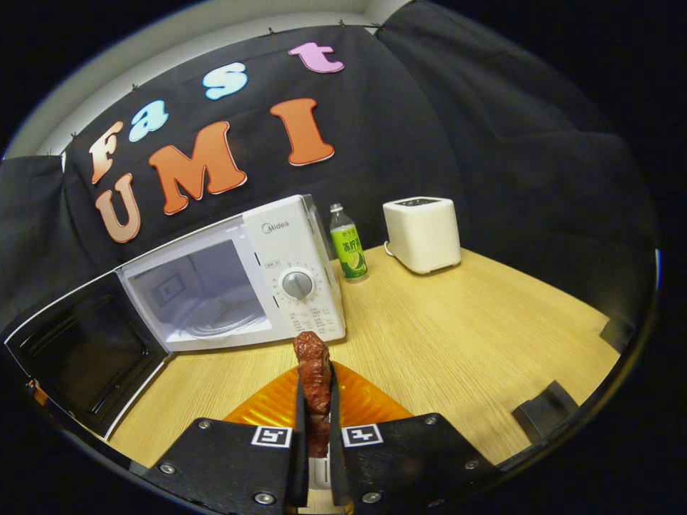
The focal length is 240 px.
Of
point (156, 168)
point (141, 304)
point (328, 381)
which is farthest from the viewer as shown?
point (156, 168)

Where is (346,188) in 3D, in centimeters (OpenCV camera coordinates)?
(1.4, -27.7, 77.9)

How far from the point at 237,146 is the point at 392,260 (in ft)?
2.23

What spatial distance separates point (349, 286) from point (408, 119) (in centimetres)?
75.9

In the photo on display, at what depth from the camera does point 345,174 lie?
30.07 inches

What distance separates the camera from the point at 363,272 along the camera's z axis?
572 mm

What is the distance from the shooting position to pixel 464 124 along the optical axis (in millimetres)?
638

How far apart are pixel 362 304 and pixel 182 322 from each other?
0.43 meters

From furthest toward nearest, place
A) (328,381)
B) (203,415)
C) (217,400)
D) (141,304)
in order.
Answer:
(141,304) > (217,400) > (203,415) > (328,381)

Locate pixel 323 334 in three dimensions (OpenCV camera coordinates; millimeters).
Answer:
(-29, 135, 335)

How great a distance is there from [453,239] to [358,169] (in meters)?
0.47

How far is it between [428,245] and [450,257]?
0.209 ft

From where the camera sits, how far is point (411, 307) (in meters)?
0.40

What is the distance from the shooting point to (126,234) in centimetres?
65.1

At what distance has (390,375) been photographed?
0.836ft

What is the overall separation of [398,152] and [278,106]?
488 mm

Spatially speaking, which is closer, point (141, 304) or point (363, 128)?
point (141, 304)

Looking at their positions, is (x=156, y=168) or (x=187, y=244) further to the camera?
(x=156, y=168)

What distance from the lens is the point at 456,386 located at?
20.2cm

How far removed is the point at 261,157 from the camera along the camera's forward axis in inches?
27.13

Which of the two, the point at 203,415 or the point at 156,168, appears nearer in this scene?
the point at 203,415

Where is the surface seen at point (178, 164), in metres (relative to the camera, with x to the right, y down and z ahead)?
(-0.594, -0.405, 0.616)

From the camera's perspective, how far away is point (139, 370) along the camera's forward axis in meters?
0.25
